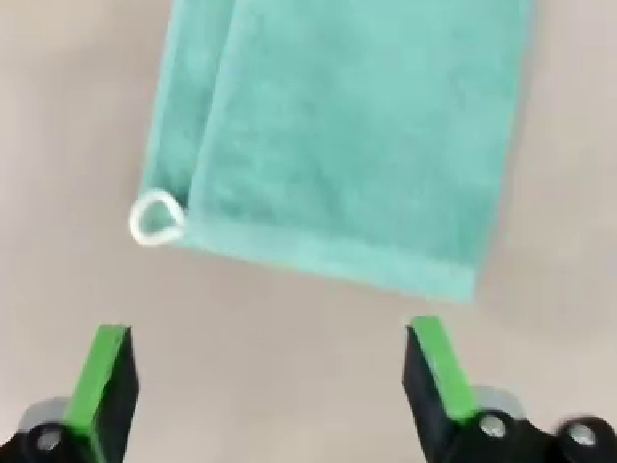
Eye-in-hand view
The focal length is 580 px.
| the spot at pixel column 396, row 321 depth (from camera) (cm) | 31.2 |
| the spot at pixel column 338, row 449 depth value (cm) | 32.4 |
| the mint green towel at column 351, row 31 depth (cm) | 29.2 |
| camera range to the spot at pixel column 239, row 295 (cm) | 31.6 |
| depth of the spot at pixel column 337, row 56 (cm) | 29.5 |
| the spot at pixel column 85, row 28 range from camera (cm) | 30.3 |
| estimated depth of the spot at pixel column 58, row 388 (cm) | 33.2 |
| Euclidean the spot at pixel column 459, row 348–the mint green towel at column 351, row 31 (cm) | 18.1 |
